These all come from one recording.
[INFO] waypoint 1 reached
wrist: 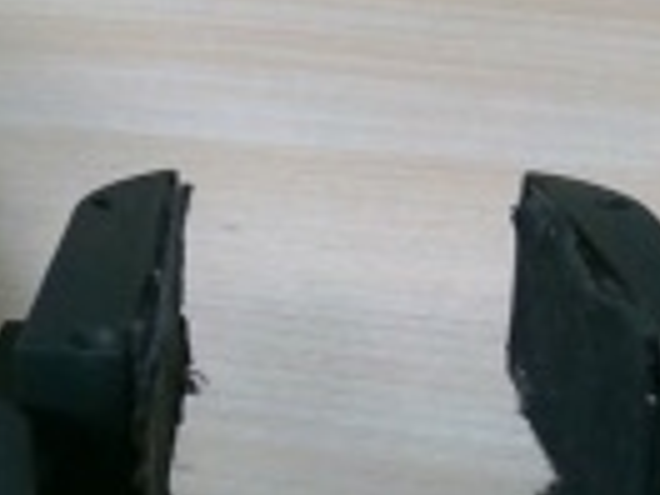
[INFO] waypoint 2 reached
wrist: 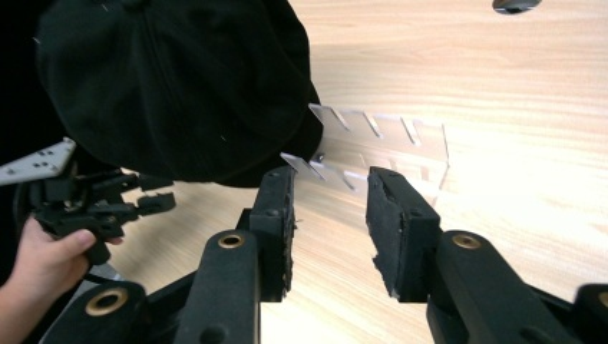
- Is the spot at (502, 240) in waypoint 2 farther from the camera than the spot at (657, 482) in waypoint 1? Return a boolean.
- true
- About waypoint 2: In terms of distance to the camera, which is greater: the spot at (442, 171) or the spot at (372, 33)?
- the spot at (372, 33)
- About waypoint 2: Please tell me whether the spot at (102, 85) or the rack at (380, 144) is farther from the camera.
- the rack at (380, 144)
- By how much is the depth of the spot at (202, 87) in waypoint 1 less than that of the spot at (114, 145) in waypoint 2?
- 37 mm
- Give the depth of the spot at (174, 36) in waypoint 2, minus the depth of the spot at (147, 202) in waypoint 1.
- 124 mm
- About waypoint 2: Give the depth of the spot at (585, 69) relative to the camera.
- 293 mm
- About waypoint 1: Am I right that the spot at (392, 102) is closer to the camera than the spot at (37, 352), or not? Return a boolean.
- false
